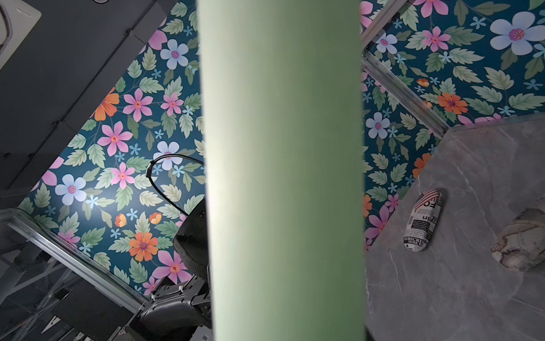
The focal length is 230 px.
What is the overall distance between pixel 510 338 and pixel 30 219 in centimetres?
114.8

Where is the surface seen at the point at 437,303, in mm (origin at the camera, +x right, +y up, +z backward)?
(324, -242, -436)

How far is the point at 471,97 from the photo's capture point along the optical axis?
587mm

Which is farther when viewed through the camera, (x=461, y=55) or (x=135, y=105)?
(x=135, y=105)

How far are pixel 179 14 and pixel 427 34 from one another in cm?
72.1

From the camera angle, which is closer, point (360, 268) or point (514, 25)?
point (360, 268)

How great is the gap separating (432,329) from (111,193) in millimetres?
900

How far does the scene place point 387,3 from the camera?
20.24 inches

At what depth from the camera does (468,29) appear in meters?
0.455

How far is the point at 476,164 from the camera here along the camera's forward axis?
55.0 centimetres

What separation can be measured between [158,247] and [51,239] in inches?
11.64

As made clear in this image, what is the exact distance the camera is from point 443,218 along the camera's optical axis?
21.29 inches

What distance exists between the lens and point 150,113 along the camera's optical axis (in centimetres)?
75.6

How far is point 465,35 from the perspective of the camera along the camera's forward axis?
47.0cm

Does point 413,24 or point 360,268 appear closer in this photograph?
point 360,268

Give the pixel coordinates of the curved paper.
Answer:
(285,142)

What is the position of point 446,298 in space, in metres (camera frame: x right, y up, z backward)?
(0.333, -0.228, -0.424)

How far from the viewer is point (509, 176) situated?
1.484 feet
